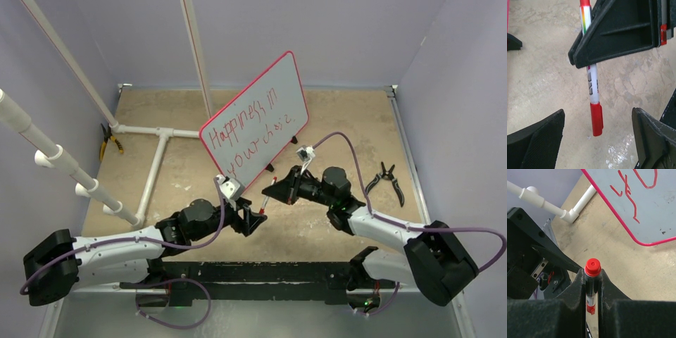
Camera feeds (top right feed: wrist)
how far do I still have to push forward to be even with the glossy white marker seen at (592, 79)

2.5 cm

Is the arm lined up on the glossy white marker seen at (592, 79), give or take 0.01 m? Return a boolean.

false

